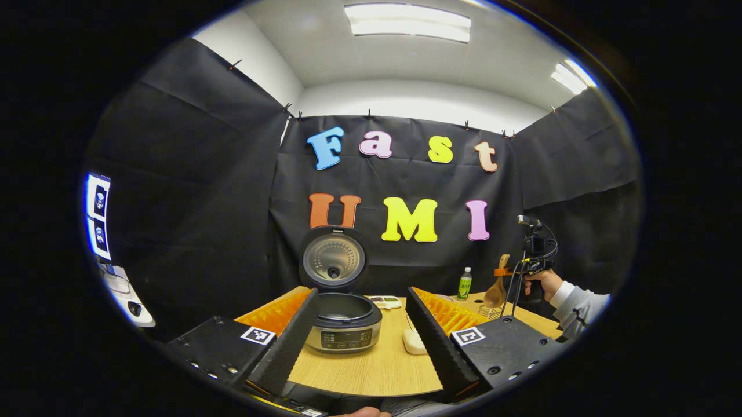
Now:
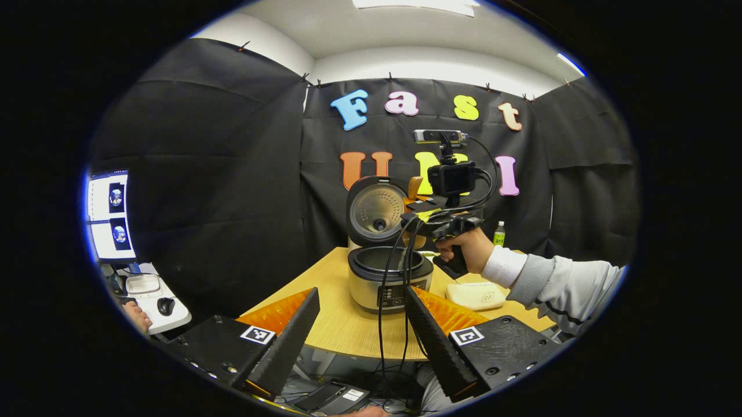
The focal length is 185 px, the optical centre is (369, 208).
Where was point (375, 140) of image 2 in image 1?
[346, 182]
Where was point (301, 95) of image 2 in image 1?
[281, 127]
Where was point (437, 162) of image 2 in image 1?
[405, 208]
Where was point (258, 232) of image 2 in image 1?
[222, 263]
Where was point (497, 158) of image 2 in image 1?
[468, 203]
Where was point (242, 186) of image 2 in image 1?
[211, 214]
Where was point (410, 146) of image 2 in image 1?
[380, 190]
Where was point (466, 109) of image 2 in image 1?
[440, 151]
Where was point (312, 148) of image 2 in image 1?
[284, 185]
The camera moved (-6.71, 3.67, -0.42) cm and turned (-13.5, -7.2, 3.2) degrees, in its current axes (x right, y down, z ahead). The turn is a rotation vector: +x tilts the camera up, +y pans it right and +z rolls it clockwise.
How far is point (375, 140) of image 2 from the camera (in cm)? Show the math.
In image 1: (346, 182)
Lens distortion: too large to triangulate
Depth ≈ 111.8 cm
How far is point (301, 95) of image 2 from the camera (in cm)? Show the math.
In image 1: (281, 127)
Lens distortion: too large to triangulate
Depth ≈ 104.2 cm
